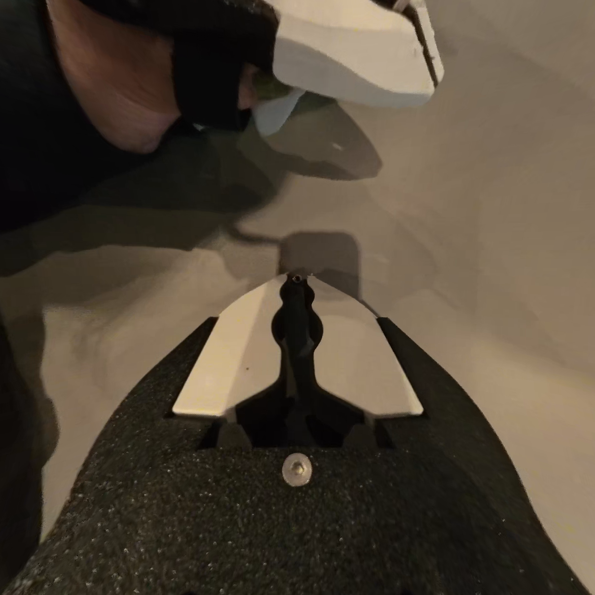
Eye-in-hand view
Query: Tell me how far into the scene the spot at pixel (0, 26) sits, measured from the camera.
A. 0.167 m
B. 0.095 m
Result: B
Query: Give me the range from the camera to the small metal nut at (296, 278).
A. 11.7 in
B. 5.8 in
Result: B
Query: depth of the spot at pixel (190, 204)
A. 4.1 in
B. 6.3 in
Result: B
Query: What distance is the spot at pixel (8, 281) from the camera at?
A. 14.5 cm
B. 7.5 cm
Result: A
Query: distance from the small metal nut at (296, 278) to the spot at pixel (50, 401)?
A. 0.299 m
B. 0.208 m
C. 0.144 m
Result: C
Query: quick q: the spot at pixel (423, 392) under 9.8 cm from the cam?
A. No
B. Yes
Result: B
